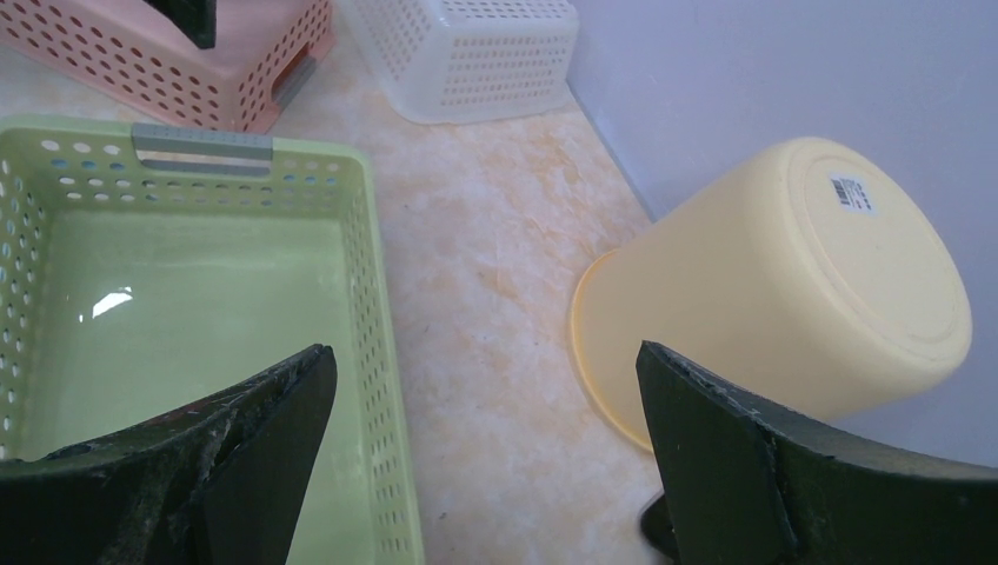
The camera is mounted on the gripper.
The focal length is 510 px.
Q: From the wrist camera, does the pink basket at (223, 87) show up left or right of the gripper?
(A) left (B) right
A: (A)
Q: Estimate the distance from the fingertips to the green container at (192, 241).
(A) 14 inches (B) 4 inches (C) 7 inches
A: (A)
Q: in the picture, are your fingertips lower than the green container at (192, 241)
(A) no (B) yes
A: (B)
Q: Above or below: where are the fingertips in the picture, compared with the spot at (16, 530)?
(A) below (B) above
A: (B)
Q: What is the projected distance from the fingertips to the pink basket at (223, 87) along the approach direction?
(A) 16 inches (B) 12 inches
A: (B)
